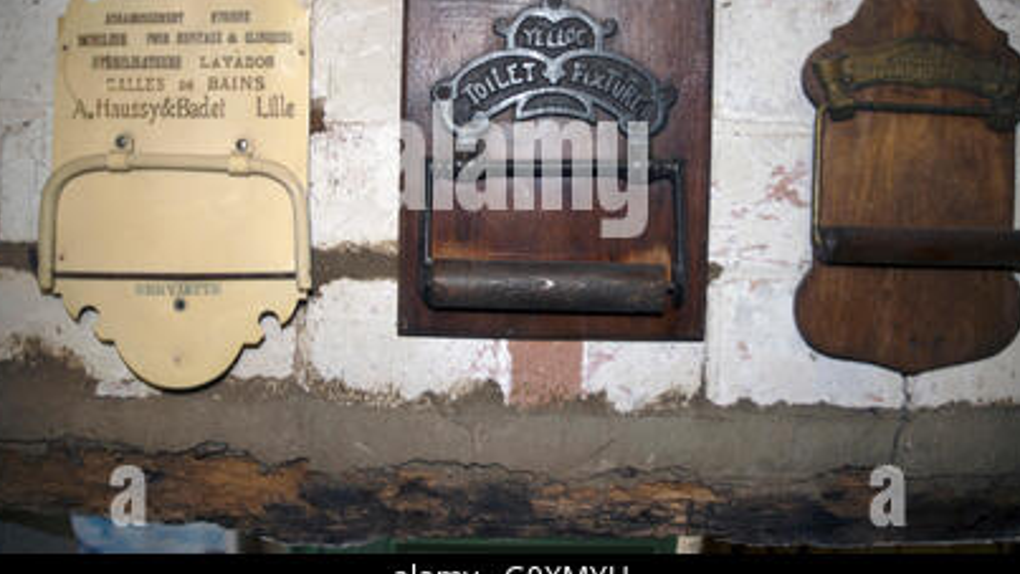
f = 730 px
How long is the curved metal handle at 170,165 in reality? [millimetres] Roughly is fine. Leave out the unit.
152
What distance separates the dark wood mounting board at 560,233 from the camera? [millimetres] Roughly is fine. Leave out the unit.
434
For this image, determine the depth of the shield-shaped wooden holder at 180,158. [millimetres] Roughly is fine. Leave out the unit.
429
